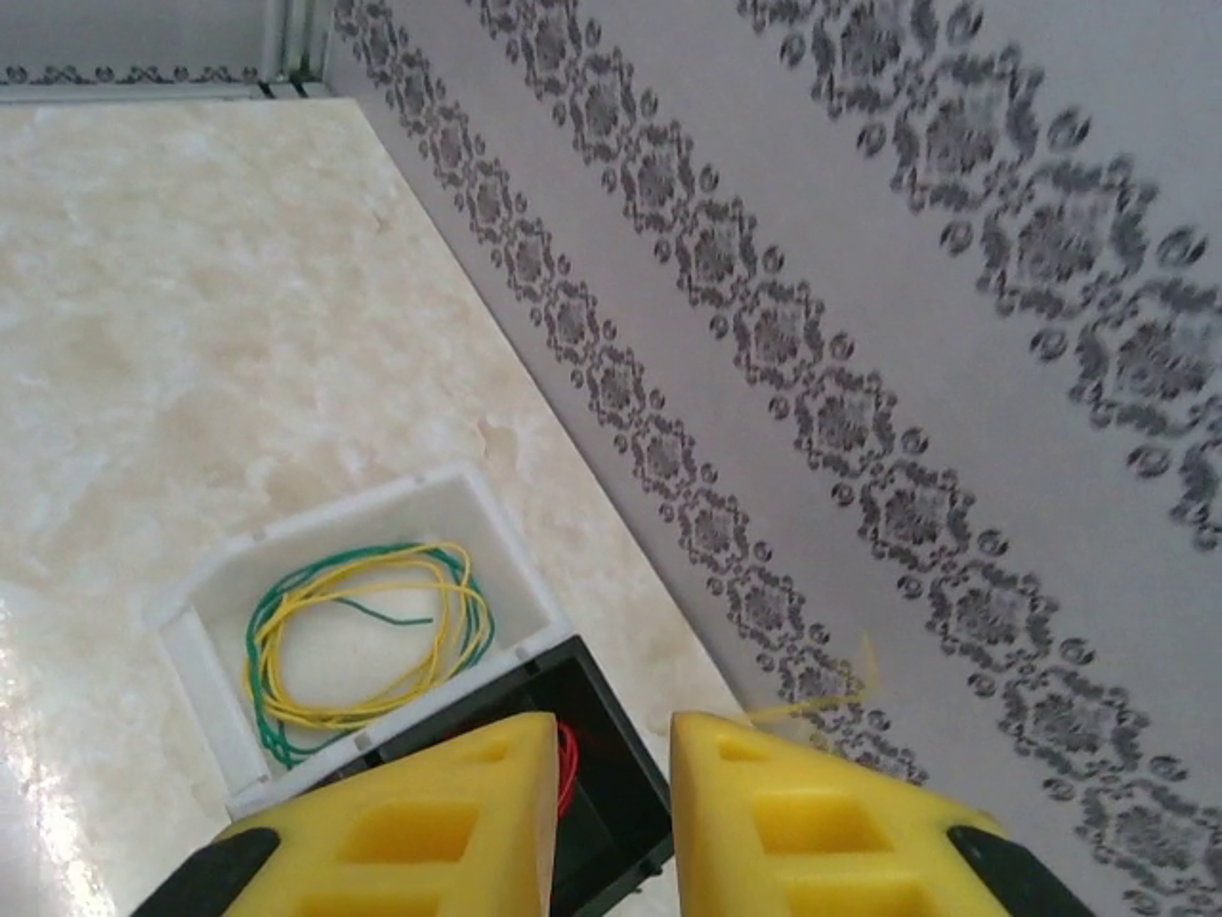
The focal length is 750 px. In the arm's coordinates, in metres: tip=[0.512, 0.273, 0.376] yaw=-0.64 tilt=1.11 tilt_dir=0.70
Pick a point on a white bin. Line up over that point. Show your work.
White bin: pixel (340, 658)
Spot straight below the gripper: below the image
Offset right in the image ≈ -0.011 m
Offset up in the image ≈ 0.132 m
Image right, in the arm's axes = (cos(yaw), sin(yaw)) = (cos(-0.64), sin(-0.64)) = (0.802, -0.597)
Image up, in the arm's axes = (-sin(yaw), cos(yaw)) = (0.597, 0.802)
Move = offset right × image right + offset up × image up = -0.011 × (0.802, -0.597) + 0.132 × (0.597, 0.802) = (0.070, 0.112) m
Target = tip + move = (0.512, 0.273) + (0.070, 0.112) = (0.582, 0.385) m
Distance to move = √(0.070² + 0.112²) = 0.132 m
Lined up to begin with (within 0.02 m)? 0.132 ≥ 0.02, so no
